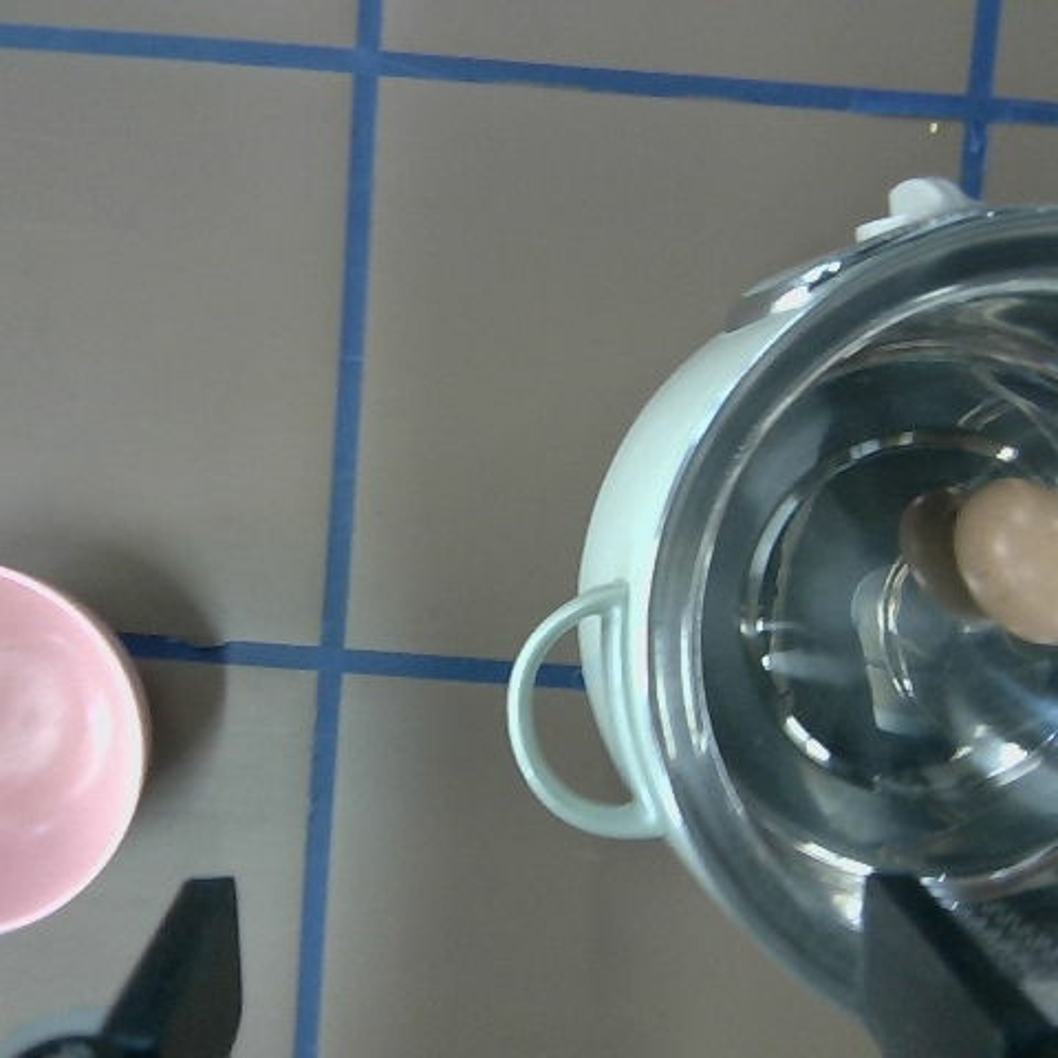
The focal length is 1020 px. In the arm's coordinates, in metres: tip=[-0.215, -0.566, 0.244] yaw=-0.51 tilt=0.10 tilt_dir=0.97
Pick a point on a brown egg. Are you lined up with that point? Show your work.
Brown egg: pixel (1034, 567)
Spot straight below the gripper: (491, 674)
Gap right in the picture: about 0.178 m
Gap up in the picture: about 0.043 m
Picture right, in the arm's axes = (cos(yaw), sin(yaw)) = (cos(-0.51), sin(-0.51)) = (0.873, -0.488)
Picture up, in the arm's axes = (-sin(yaw), cos(yaw)) = (0.488, 0.873)
Move = gap right * picture right + gap up * picture up = 0.178 * (0.873, -0.488) + 0.043 * (0.488, 0.873) = (0.176, -0.049) m
New position = tip + move = (-0.215, -0.566) + (0.176, -0.049) = (-0.039, -0.615) m
Length of the move = sqrt(0.176^2 + (-0.049)^2) = 0.183 m
Lined up (within 0.02 m)? 0.183 >= 0.02, so no
